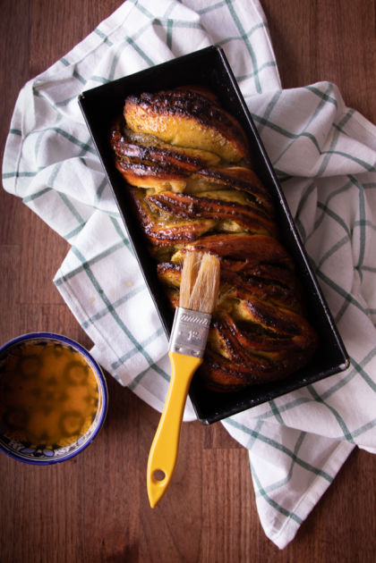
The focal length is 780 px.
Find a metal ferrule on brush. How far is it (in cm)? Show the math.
Pixel: (190, 332)
Edge pixels: (186, 355), (193, 311)
Span in pixels = √((193 - 186)² + (355 - 311)²) = 45 px
Actual span ≈ 3.6 cm
Distance from the camera = focal length · actual span / span in pixels = 780 · 3.6 / 45 = 62.4 cm
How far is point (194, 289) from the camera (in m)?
0.630
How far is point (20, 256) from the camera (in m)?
0.784
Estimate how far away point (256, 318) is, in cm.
64.1
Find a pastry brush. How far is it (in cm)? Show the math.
Pixel: (183, 364)
Edge pixels: (152, 507), (206, 253)
Span in pixels = √((206 - 152)² + (507 - 253)²) = 260 px
Actual span ≈ 21.2 cm
Distance from the camera = focal length · actual span / span in pixels = 780 · 21.2 / 260 = 63.6 cm
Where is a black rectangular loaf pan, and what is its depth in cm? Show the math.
Pixel: (235, 103)
Edge pixels: (149, 71), (288, 390)
Span in pixels = √((288 - 149)² + (390 - 71)²) = 348 px
Actual span ≈ 30.7 cm
Distance from the camera = focal length · actual span / span in pixels = 780 · 30.7 / 348 = 68.8 cm
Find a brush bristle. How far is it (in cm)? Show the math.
Pixel: (200, 281)
Edge pixels: (198, 310), (201, 252)
Span in pixels = √((201 - 198)² + (310 - 252)²) = 58 px
Actual span ≈ 4.7 cm
Distance from the camera = focal length · actual span / span in pixels = 780 · 4.7 / 58 = 63.2 cm
